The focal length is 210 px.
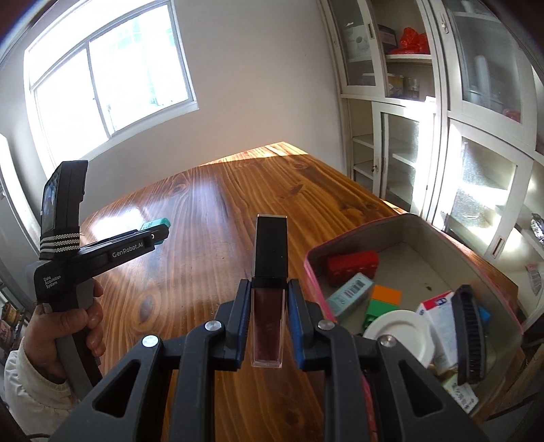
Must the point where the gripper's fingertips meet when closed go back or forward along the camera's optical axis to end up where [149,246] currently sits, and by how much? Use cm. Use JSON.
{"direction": "forward", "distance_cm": 4.2}

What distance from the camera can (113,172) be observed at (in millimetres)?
1087

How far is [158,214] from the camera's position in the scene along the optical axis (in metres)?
0.510

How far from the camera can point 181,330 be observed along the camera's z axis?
23.3cm

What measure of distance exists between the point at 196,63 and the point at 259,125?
60.0cm

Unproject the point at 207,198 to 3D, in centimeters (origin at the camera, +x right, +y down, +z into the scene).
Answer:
(-15.5, -8.6, 51.6)

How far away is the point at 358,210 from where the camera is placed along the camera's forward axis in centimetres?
35.9

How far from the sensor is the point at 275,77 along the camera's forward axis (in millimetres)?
1066

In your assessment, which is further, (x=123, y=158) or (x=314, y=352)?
(x=123, y=158)

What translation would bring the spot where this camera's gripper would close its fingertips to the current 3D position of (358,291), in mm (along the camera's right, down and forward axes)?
(96, 27, 74)

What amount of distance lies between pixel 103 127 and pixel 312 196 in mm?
1489

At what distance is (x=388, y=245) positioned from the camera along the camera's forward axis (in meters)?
0.269

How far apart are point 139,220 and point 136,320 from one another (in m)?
0.349

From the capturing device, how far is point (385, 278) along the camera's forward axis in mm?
235

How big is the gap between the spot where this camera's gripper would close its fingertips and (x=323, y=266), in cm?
13.3

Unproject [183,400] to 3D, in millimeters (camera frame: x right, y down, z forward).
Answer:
(-23, 46, 40)

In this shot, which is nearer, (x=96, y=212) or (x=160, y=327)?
(x=160, y=327)

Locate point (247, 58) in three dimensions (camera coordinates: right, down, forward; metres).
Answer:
(-0.129, -1.072, 0.954)

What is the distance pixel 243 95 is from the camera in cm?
109.2

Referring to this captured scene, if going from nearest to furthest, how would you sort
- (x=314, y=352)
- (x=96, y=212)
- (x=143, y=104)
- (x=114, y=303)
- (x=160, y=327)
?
1. (x=314, y=352)
2. (x=160, y=327)
3. (x=114, y=303)
4. (x=96, y=212)
5. (x=143, y=104)

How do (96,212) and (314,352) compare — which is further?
(96,212)

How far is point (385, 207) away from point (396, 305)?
23.6cm

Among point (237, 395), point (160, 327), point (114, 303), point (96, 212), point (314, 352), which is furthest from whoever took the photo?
point (96, 212)

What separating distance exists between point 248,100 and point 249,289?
4.361 feet

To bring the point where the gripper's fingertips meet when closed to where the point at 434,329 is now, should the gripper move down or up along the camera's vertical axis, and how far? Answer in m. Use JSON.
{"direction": "down", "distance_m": 0.050}

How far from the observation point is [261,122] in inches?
48.12

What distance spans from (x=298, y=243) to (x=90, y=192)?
156.7 cm
